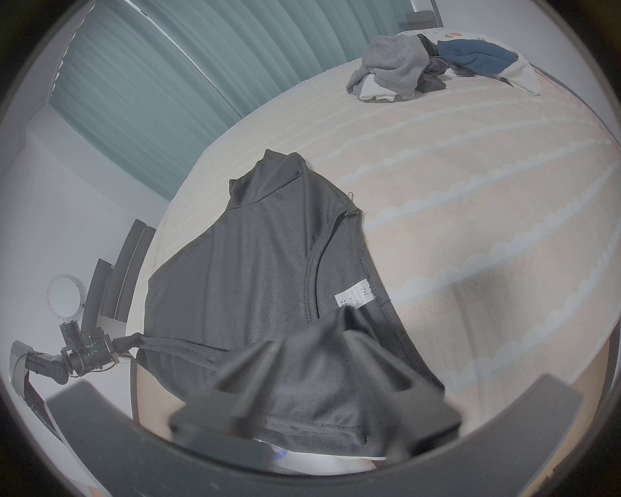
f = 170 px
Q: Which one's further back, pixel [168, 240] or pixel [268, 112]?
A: pixel [268, 112]
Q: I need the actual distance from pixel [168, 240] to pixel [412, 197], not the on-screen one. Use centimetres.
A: 70.1
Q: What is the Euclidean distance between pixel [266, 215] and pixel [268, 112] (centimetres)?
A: 74.4
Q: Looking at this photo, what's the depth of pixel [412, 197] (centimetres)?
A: 15.5
